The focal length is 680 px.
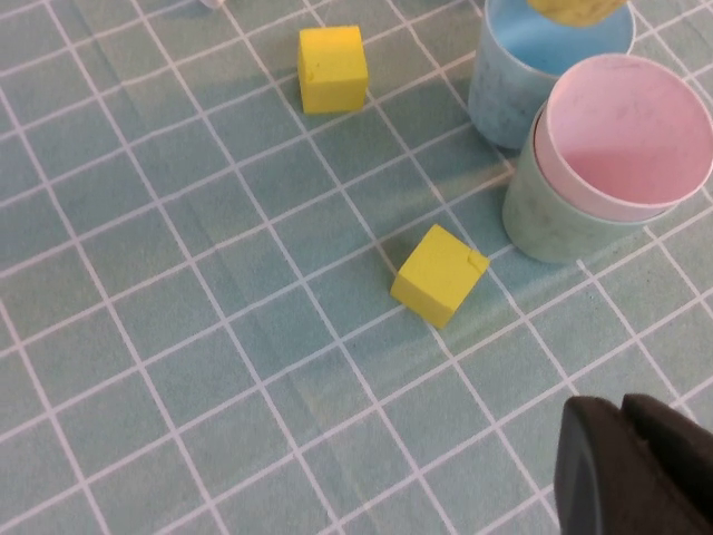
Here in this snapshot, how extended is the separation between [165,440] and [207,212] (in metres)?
0.126

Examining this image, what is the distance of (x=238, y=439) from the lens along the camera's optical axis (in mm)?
341

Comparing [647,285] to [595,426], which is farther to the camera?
[647,285]

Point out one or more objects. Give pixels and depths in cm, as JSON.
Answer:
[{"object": "green cup", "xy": [558, 224], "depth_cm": 32.5}, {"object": "yellow block", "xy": [440, 275], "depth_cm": 34.0}]

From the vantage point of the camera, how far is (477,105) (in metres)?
0.388

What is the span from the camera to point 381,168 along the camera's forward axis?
1.312 ft

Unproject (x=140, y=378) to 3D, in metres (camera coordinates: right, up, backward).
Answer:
(-0.111, -0.053, -0.347)

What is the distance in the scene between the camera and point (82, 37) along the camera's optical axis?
416 mm

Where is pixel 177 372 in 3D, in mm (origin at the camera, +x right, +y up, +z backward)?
(-93, -51, -350)

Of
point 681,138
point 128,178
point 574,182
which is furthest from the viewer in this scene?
point 128,178

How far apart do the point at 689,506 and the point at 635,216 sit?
23.7 cm

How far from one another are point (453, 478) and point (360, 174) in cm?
17.7

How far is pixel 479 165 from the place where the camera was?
15.97 inches

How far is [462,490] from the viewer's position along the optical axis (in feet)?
1.119

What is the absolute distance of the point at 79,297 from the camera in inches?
14.14

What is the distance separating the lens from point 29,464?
1.080 feet

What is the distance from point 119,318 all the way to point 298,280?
0.095 meters

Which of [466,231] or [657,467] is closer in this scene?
[657,467]
